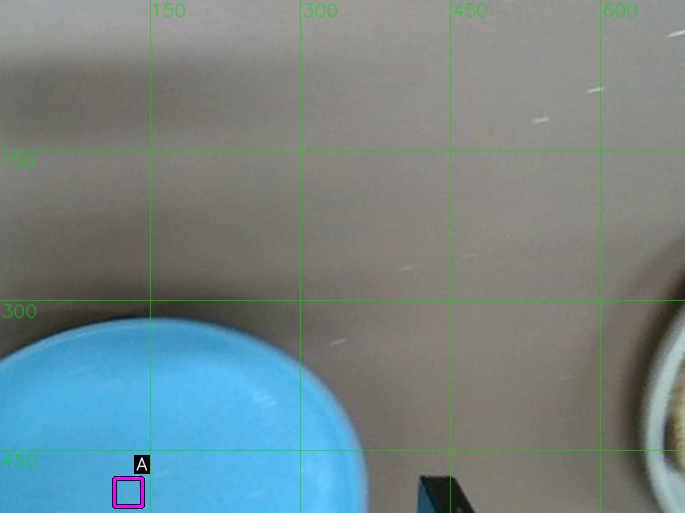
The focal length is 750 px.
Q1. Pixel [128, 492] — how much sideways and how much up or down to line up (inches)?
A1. 1.7 inches left / 3.1 inches down.

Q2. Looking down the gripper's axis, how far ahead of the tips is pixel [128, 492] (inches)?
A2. About 6.4 inches.

